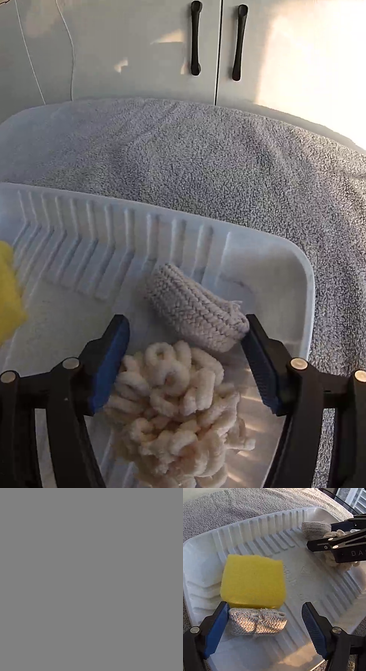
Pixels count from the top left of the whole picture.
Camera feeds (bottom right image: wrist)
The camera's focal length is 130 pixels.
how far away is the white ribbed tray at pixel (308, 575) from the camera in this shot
17 cm.
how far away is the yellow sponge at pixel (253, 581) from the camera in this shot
13 cm.
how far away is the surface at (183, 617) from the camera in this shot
12 cm.
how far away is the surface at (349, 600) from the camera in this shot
16 cm.
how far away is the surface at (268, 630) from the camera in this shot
11 cm.
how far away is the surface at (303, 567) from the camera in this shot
18 cm.
